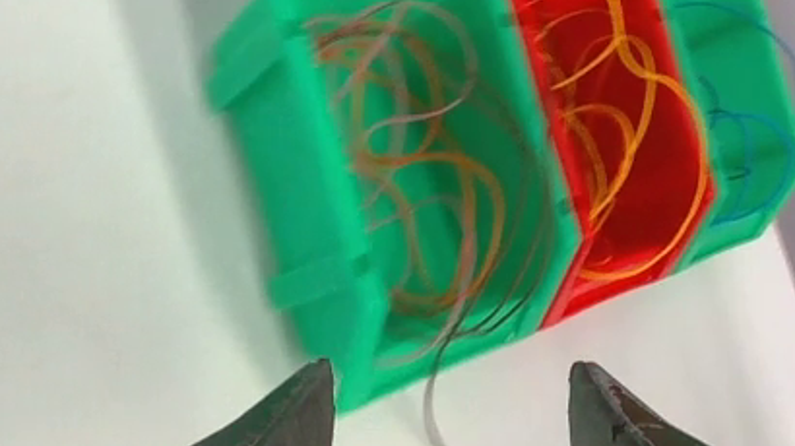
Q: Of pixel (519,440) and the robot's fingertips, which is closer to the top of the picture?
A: The robot's fingertips are nearer the top of the picture than pixel (519,440).
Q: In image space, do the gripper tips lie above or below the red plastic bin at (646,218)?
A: The gripper tips appear below the red plastic bin at (646,218) in the photo.
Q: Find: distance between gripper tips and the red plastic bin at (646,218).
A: The fingertips are 33.1 centimeters from the red plastic bin at (646,218).
